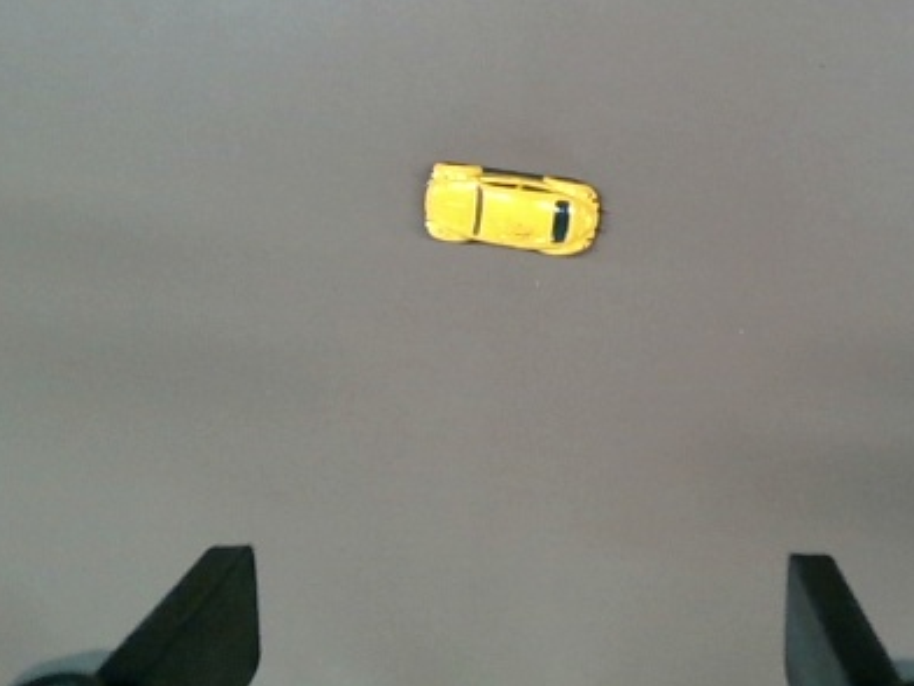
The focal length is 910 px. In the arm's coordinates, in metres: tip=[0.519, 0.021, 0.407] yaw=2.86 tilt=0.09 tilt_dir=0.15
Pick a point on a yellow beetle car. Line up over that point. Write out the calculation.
Yellow beetle car: pixel (511, 211)
Where the gripper would land: (619, 238)
Offset right in the image ≈ -0.062 m
Offset up in the image ≈ 0.021 m
Image right, in the arm's axes = (cos(yaw), sin(yaw)) = (cos(2.86), sin(2.86)) = (-0.961, 0.278)
Image up, in the arm's axes = (-sin(yaw), cos(yaw)) = (-0.278, -0.961)
Move = offset right · image right + offset up · image up = -0.062 · (-0.961, 0.278) + 0.021 · (-0.278, -0.961) = (0.054, -0.037) m
Goal = tip + move = (0.519, 0.021) + (0.054, -0.037) = (0.573, -0.016) m
Distance to move = √(0.054² + (-0.037)²) = 0.065 m
Lined up already (within 0.02 m)? 0.065 ≥ 0.02, so no
